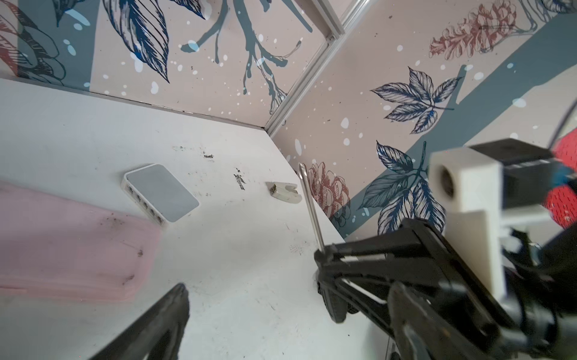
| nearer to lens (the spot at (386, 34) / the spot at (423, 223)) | the spot at (423, 223) |
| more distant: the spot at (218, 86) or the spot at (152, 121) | the spot at (218, 86) |
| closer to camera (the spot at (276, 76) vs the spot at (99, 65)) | the spot at (99, 65) |
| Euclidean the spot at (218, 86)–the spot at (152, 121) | 22 centimeters |
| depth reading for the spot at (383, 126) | 64 centimeters |
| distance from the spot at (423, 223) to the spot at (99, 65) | 58 centimeters |
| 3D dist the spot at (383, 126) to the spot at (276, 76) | 39 centimeters |
